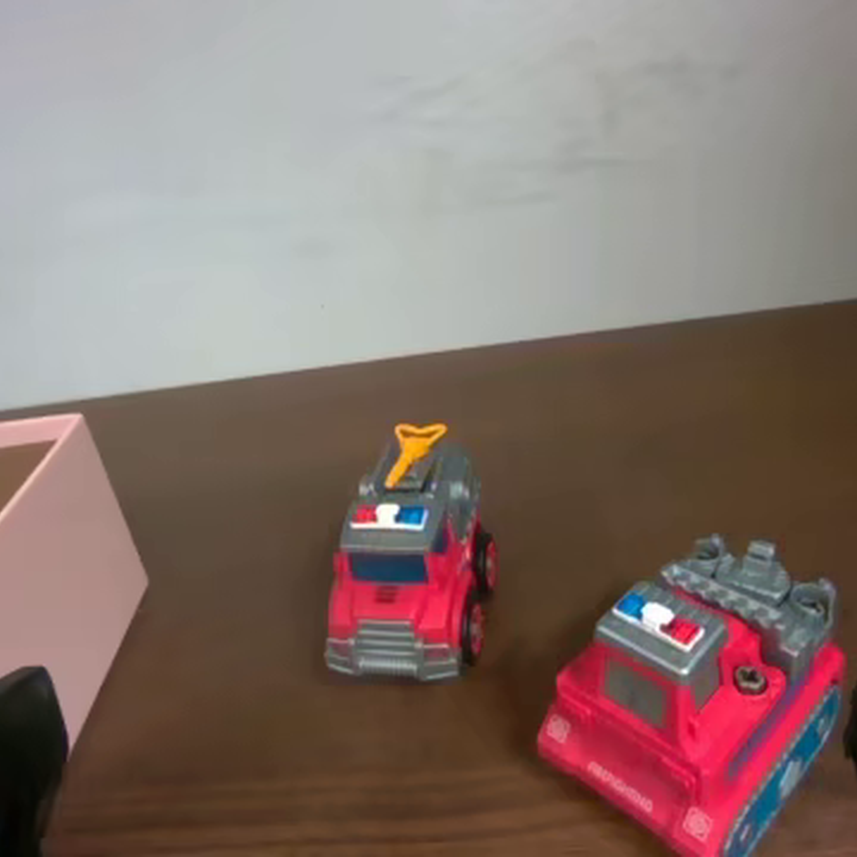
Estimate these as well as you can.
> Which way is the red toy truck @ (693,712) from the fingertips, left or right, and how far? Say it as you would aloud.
right by seventy-four millimetres
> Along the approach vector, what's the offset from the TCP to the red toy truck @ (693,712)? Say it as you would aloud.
ninety-seven millimetres
